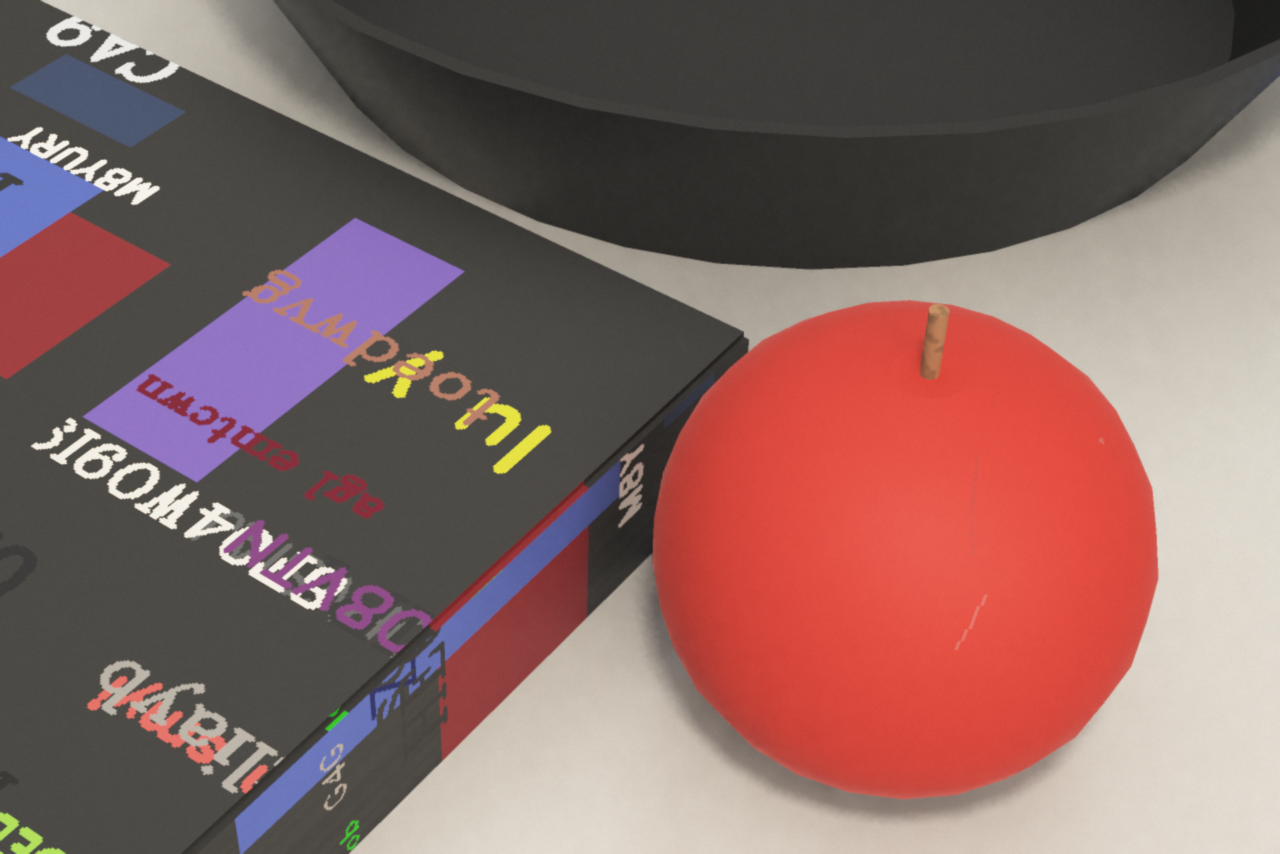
The estimated depth of the point at (1031, 354) from the camera is 28.8 centimetres.
The depth of the point at (29, 546) is 30.0 centimetres.
From the look of it, the point at (238, 106) is 37.7 centimetres from the camera.
The point at (157, 640) lies at roughly 28.9 centimetres from the camera.
Looking at the point at (912, 296) and the point at (579, 563), the camera sits closer to the point at (579, 563).
The point at (521, 488) appears at a camera distance of 31.1 centimetres.
Taking depth into account, the point at (157, 640) and the point at (579, 563) are 6.3 centimetres apart.
